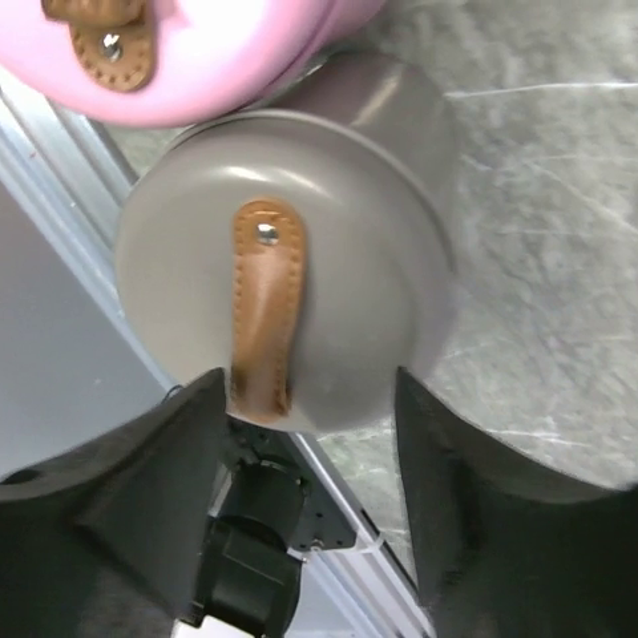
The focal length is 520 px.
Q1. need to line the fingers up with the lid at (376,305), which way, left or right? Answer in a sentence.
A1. To reach the lid at (376,305), the hand has to go right.

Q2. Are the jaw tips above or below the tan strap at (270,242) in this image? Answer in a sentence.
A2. The jaw tips appear below the tan strap at (270,242) in the image.

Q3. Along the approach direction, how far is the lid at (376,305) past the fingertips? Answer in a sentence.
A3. The forward distance from the fingertips along the gripper's axis to the lid at (376,305) is 12 mm.

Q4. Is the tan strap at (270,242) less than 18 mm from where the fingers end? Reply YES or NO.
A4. NO

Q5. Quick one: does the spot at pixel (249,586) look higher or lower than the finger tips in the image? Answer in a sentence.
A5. In the image, the spot at pixel (249,586) appears lower than the finger tips.

